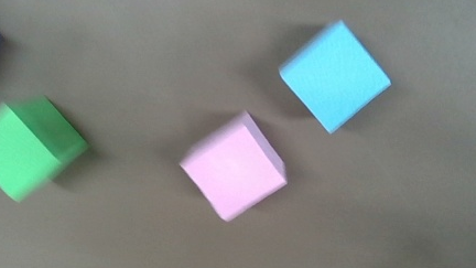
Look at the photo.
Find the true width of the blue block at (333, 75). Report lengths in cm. 5.9 cm
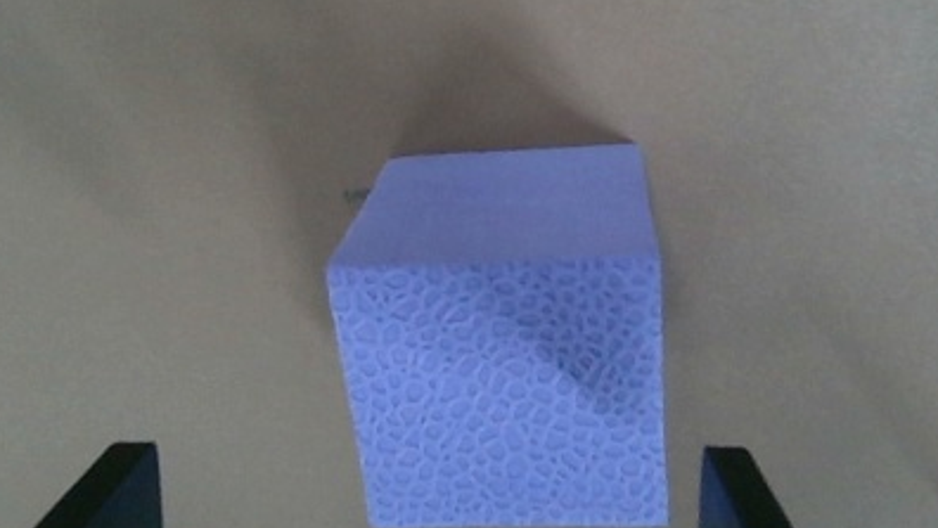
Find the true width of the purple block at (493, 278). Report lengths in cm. 5.8 cm
